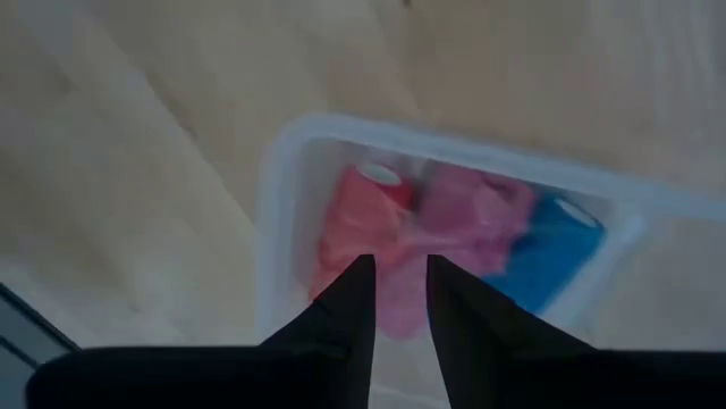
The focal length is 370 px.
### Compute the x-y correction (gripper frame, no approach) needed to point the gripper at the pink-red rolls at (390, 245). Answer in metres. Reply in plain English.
Aligning the claw with the pink-red rolls at (390, 245) in gripper coordinates takes 0.003m right and 0.034m down.

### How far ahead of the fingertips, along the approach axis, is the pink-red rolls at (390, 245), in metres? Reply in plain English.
For the fingertips to be even with the pink-red rolls at (390, 245), the arm must advance 0.084m.

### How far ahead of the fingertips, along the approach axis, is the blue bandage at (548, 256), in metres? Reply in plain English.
For the fingertips to be even with the blue bandage at (548, 256), the arm must advance 0.079m.

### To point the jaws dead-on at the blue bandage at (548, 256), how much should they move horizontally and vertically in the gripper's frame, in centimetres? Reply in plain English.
The in-plane displacement from the gripper axis to the blue bandage at (548, 256) amounts to 8.8cm right and 3.8cm down.

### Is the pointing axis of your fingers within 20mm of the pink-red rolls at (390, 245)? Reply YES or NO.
NO

